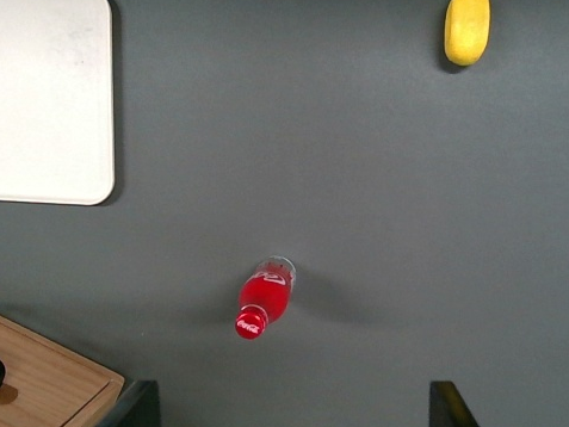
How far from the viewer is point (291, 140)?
0.584m

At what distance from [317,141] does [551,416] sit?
19.53 inches

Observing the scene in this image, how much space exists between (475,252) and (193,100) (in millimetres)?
407

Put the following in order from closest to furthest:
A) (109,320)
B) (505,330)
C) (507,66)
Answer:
(507,66) → (505,330) → (109,320)

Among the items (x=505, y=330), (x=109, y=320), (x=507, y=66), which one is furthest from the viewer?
(x=109, y=320)

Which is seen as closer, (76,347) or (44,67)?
(44,67)

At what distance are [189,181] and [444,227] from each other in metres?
0.333

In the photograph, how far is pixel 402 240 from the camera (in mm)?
585

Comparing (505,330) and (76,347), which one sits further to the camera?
(76,347)

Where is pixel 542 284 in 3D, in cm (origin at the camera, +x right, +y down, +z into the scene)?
(33.8, 9.3, 57.4)

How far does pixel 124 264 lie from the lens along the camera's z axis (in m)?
0.622

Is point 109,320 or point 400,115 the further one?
point 109,320

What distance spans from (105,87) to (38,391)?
1.228 ft

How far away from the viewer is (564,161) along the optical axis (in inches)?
21.62

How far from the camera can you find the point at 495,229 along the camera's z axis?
570mm

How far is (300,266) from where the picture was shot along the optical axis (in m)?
0.601

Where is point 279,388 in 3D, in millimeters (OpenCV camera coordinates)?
(-6, 241, 623)

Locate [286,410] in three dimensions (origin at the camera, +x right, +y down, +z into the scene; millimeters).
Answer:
(3, 274, 626)

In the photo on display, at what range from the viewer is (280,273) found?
53.5 centimetres

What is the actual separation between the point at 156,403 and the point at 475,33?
0.474 m

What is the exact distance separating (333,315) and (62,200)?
38.5 cm

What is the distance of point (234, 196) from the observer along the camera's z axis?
0.599 meters

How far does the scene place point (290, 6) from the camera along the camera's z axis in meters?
0.562
